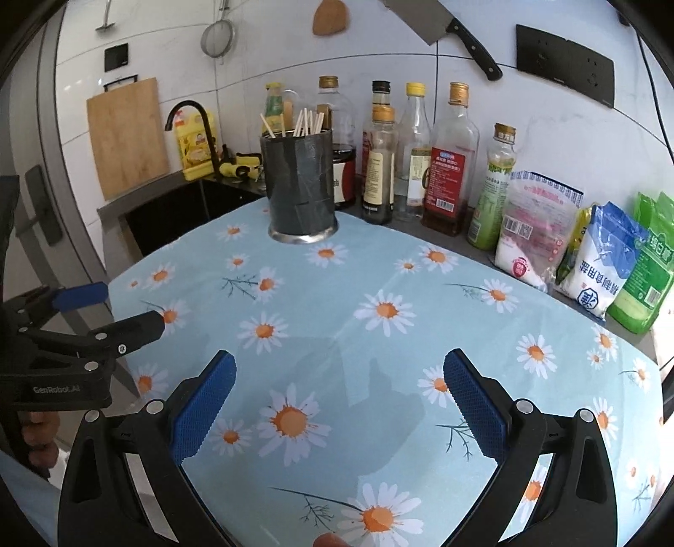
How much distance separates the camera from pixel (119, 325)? 10.2 centimetres
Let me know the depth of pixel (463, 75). 28.6 centimetres
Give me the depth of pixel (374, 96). 36.2 centimetres
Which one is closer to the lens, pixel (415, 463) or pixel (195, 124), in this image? pixel (415, 463)
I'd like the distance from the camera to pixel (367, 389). 20.9 centimetres
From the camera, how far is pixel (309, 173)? 33.4 centimetres
